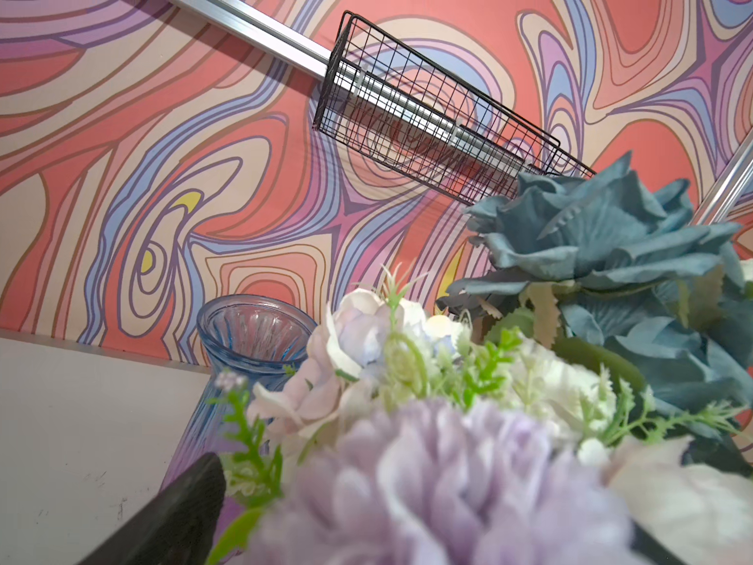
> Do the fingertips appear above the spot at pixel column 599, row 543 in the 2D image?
yes
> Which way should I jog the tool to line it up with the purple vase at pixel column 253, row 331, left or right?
left
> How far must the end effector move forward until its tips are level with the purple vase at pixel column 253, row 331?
19.6 cm
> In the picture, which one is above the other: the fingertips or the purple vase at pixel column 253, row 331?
the purple vase at pixel column 253, row 331
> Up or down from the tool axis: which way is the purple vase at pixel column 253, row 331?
down
